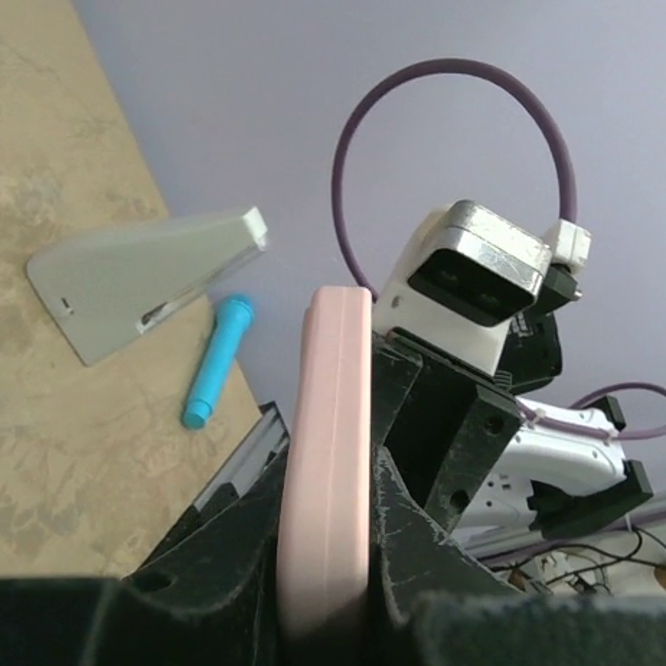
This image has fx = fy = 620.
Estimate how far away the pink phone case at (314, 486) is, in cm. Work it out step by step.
Physical size ≈ 1.2 cm
Endpoints: (284, 486), (369, 488)
Size in pixels = √((369 − 284)² + (488 − 486)²) = 85 px
Distance from the camera = focal length × physical size / size in pixels = 620 × 1.2 / 85 = 8.8 cm
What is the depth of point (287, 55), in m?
0.751
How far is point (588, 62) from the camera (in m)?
0.711
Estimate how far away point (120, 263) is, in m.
0.527
